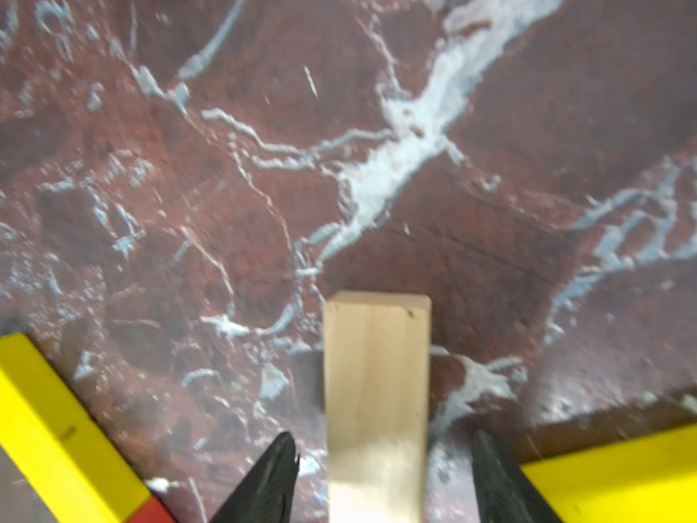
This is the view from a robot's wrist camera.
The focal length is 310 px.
The camera sees the yellow bar at pixel (18, 395) at a depth of 5.0 inches.
From the hand's current position, the yellow bar at pixel (18, 395) is to the left.
